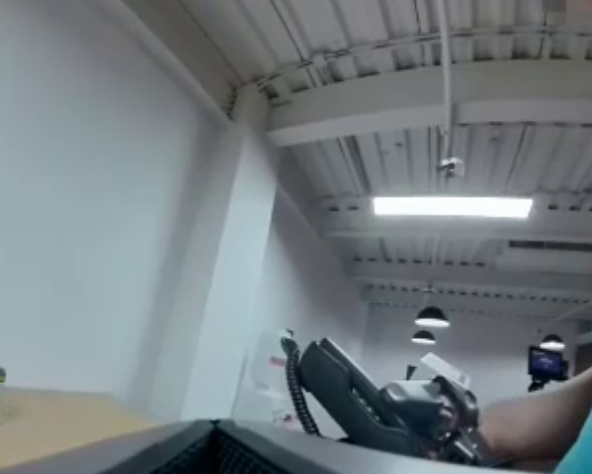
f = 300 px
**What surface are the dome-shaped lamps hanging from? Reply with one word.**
Ceiling

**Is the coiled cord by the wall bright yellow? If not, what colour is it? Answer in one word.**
Black

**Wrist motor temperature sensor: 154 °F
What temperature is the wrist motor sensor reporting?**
The wrist motor sensor is reporting 154 °F.

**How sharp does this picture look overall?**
It looks rather soft and grainy, with fine details blurred.

**please estimate depth for the telephone seen at (x=361, y=395)
A rough figure will do. Spell it out.**
twenty-eight centimetres

